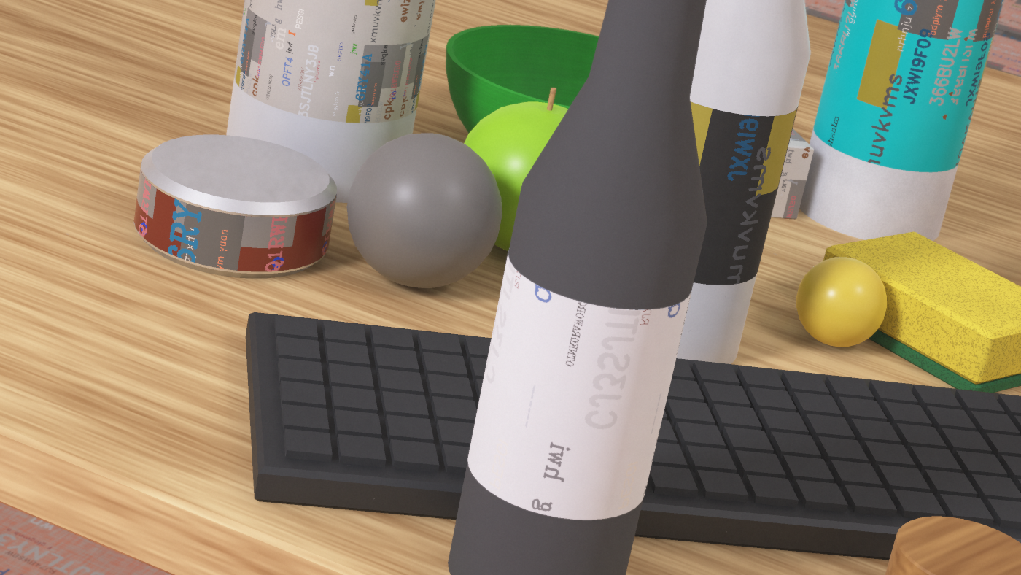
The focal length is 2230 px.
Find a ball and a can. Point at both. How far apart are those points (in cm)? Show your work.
Ball: at (424, 210), depth ≈ 92.7 cm
Can: at (235, 206), depth ≈ 92.7 cm
Difference across the image ≈ 7.9 cm
Depth difference = 92.7 − 92.7 = 0.0 cm
Straight-line distance = √(difference across the image² + depth difference²) = √(7.9² + 0.0²) = 7.9 cm
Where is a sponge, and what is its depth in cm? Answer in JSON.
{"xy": [944, 311], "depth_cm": 97.2}
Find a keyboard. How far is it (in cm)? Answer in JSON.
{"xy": [709, 459], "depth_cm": 82.7}
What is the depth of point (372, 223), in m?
0.936
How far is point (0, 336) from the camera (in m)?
0.852
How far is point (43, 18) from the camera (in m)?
1.212
